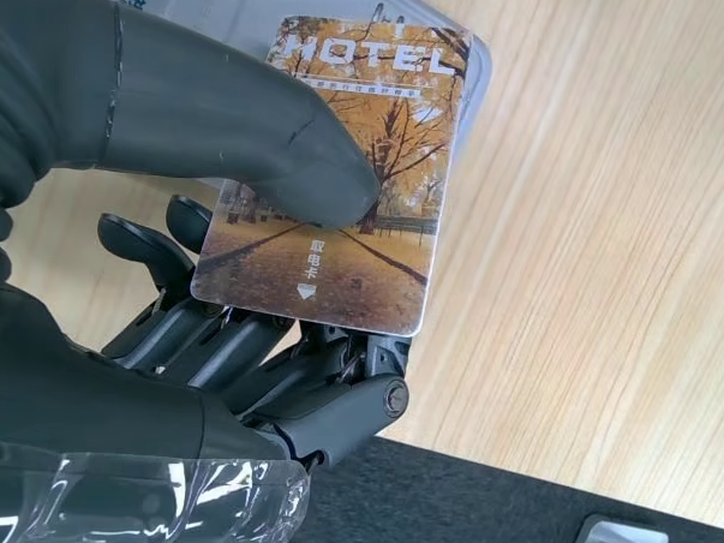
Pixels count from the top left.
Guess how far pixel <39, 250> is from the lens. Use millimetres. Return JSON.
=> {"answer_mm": 185}
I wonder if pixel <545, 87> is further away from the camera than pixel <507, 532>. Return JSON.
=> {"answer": false}
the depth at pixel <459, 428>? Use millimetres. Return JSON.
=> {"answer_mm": 247}
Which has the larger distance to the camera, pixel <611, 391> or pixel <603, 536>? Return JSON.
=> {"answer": "pixel <603, 536>"}
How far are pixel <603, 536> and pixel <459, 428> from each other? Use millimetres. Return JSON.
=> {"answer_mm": 1295}
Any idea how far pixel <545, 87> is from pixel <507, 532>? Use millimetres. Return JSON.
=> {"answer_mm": 1246}
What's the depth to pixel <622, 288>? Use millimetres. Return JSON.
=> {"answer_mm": 262}
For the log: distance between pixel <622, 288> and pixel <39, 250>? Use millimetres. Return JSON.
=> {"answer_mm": 261}
